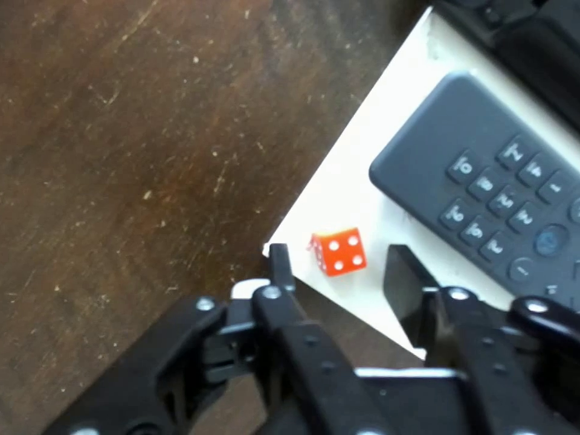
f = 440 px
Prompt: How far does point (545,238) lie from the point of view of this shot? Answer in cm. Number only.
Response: 15.9

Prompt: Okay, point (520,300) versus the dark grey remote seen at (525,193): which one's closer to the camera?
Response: point (520,300)

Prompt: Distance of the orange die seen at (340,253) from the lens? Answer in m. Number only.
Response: 0.159

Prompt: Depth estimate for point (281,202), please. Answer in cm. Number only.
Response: 17.4

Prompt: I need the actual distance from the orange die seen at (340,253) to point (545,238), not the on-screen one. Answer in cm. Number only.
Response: 6.9

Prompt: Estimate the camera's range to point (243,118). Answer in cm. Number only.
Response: 16.9

